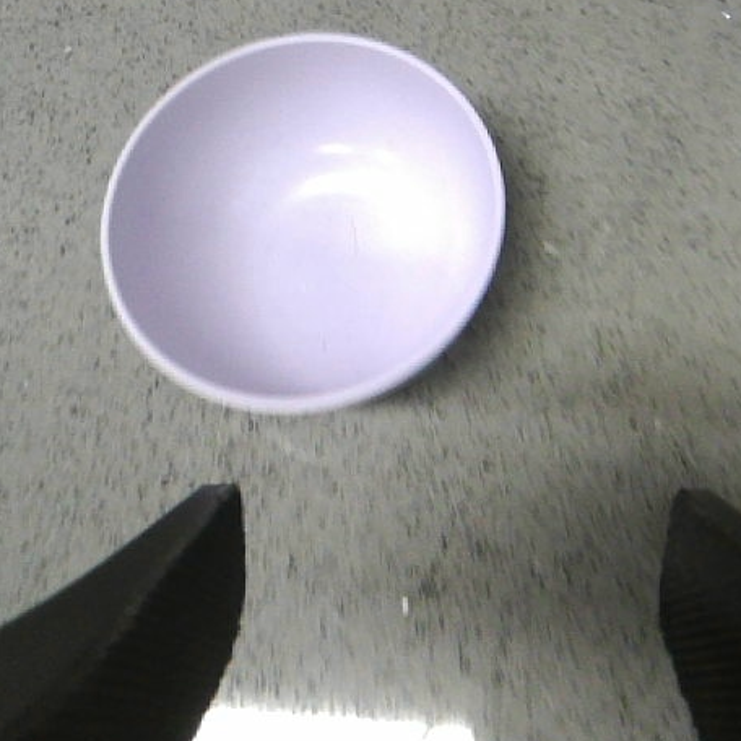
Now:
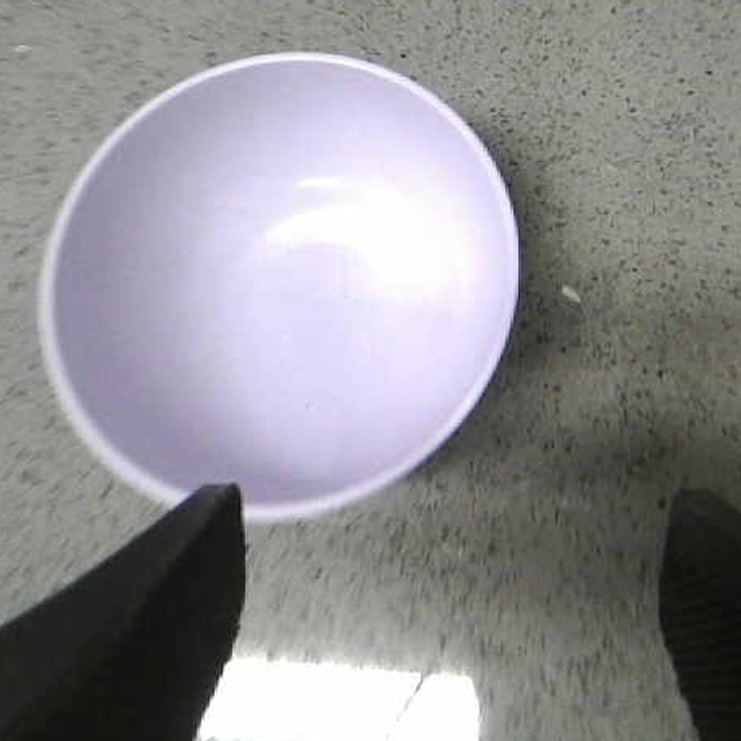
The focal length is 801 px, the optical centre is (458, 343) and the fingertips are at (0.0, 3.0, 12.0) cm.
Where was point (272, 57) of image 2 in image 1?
[295, 38]
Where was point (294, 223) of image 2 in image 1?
[313, 187]
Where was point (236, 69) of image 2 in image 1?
[264, 48]
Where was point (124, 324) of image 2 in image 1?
[167, 264]
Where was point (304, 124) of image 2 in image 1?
[321, 99]
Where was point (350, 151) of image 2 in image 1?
[361, 123]
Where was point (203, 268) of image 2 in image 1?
[234, 225]
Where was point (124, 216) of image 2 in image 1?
[166, 175]
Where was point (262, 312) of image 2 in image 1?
[284, 264]
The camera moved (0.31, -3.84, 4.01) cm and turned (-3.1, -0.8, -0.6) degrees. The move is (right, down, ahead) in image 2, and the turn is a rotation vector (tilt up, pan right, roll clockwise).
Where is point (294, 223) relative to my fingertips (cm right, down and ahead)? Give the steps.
In image 1: (313, 187)
Lens distortion: small
Without the rotation = (313, 187) rotated by (3.1, 0.8, 0.6) degrees = (325, 140)
Disparity in y = 140 − 223 = -83 px
Pixels from centre = 140 − 343 = -203 px
Depth = (focal length × move down − pixels from centre × move ahead) / disparity = (801 × (-3.84) − (-203) × 4.01) / (-83) = (-3075.84 − (-814.03)) / (-83) = -2261.81 / (-83) = 27.3 cm
Right of the camera = (x − centre x) × depth / focal length = (294 − 458) × 27.3 / 801 = -5.6 cm
Down from the camera = (y − centre y) × depth / focal length = (223 − 343) × 27.3 / 801 = -4.1 cm
From the fingertips = (right, down, depth) − fingertips = (-5.6, -4.1, 27.3) − (0.0, 3.0, 12.0) = (-5.6, -7.1, 15.3) cm
Is that point where the fingertips would close? no
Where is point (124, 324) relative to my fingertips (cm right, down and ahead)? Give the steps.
In image 1: (167, 264)
Lens distortion: small
Without the rotation = (167, 264) rotated by (3.1, 0.8, 0.6) degrees = (179, 217)
Disparity in y = 217 − 324 = -107 px
Pixels from centre = 217 − 343 = -126 px
Depth = (focal length × move down − pixels from centre × move ahead) / disparity = (801 × (-3.84) − (-126) × 4.01) / (-107) = (-3075.84 − (-505.26)) / (-107) = -2570.58 / (-107) = 24.0 cm
Right of the camera = (x − centre x) × depth / focal length = (124 − 458) × 24.0 / 801 = -10.0 cm
Down from the camera = (y − centre y) × depth / focal length = (324 − 343) × 24.0 / 801 = -0.6 cm
From the fingertips = (right, down, depth) − fingertips = (-10.0, -0.6, 24.0) − (0.0, 3.0, 12.0) = (-10.0, -3.6, 12.0) cm
Is that point where the fingertips would close? no
